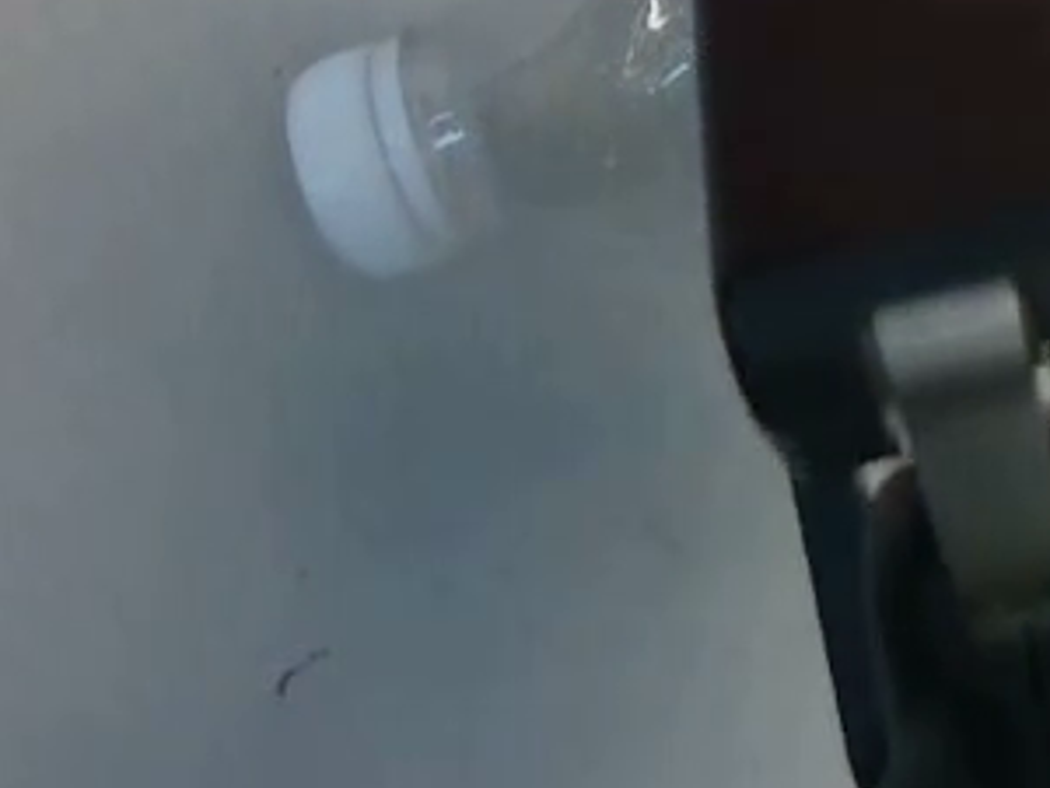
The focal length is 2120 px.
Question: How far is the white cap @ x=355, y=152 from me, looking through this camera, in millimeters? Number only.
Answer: 289

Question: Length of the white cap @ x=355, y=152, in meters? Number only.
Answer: 0.03

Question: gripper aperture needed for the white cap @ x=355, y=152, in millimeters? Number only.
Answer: 18

